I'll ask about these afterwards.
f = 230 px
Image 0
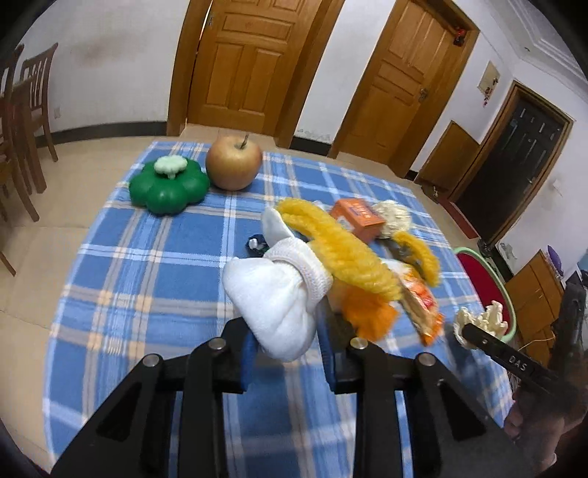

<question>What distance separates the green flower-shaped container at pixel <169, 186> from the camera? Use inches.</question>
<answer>7.9 inches</answer>
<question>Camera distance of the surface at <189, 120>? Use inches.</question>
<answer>61.1 inches</answer>
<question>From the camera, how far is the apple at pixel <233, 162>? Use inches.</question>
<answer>9.0 inches</answer>
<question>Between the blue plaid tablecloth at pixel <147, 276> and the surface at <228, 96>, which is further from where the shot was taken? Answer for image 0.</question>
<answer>The surface at <228, 96></answer>
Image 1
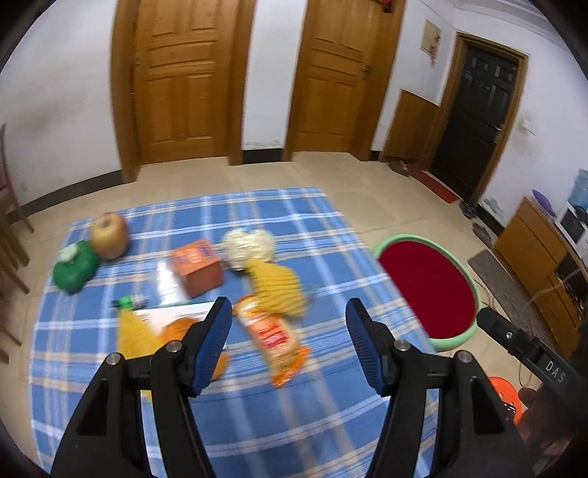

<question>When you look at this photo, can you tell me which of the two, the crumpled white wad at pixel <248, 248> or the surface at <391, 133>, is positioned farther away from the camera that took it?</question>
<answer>The surface at <391, 133></answer>
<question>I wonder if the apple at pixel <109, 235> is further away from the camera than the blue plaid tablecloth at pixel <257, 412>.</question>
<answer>Yes</answer>
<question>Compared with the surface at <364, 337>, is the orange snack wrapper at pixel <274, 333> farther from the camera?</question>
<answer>Yes</answer>
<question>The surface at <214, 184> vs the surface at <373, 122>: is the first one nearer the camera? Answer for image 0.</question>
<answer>Yes</answer>
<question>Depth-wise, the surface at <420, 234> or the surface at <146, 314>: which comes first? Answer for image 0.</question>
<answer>The surface at <146, 314></answer>
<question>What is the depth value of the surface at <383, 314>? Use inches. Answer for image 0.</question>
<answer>6.7 inches</answer>
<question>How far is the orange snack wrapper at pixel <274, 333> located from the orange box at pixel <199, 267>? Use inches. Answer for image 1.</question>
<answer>4.1 inches</answer>
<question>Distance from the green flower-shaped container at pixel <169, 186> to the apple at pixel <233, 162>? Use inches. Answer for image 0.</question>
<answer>2.9 inches</answer>
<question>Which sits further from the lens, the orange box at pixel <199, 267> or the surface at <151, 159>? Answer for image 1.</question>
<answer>The surface at <151, 159></answer>
